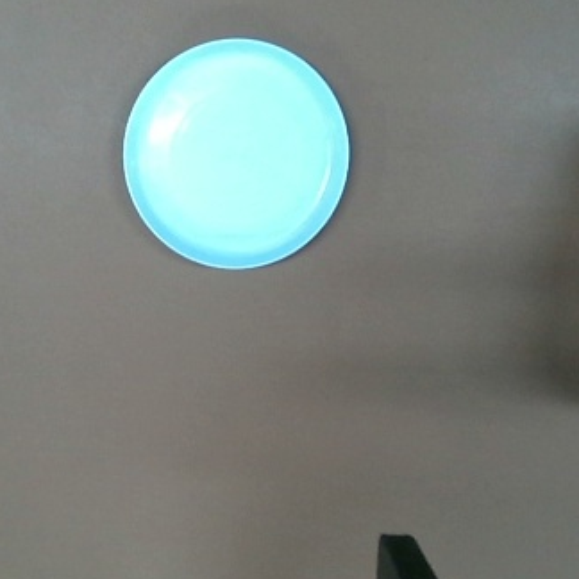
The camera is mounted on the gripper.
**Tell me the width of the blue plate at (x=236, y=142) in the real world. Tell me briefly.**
Side to side, the width of the blue plate at (x=236, y=142) is about 18.4 centimeters.

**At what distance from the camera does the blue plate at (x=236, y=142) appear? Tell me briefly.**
The blue plate at (x=236, y=142) has a depth from the camera of 57.5 centimeters.

